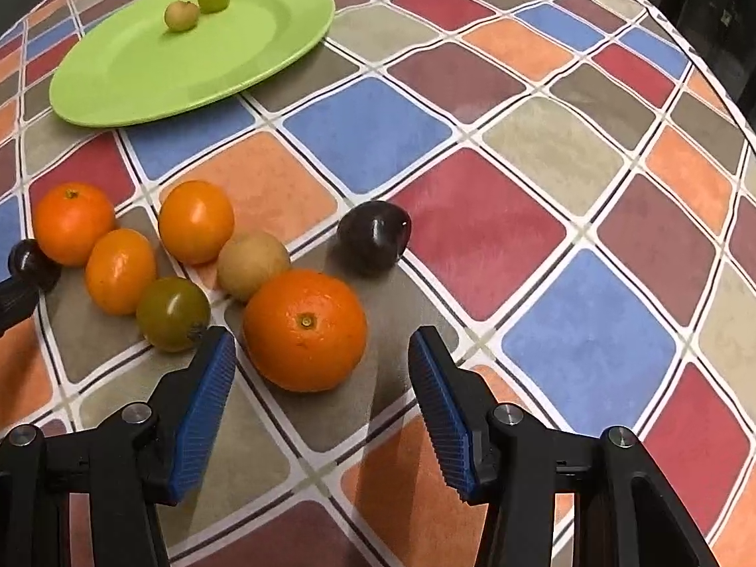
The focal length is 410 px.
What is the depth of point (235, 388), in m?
0.138
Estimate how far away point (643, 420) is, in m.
0.110
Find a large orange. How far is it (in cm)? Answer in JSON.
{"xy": [302, 323], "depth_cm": 11.7}
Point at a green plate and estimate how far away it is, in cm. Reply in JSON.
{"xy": [133, 71], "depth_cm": 26.4}
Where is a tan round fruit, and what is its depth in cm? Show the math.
Position in the image: (254, 257)
Edges: (218, 285), (277, 240)
Apparent size = √((277 − 218)² + (285 − 240)²) = 74 px
True size ≈ 2.7 cm
Depth = focal length × true size / apparent size = 410 × 2.7 / 74 = 15.0 cm
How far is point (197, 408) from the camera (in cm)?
8.4
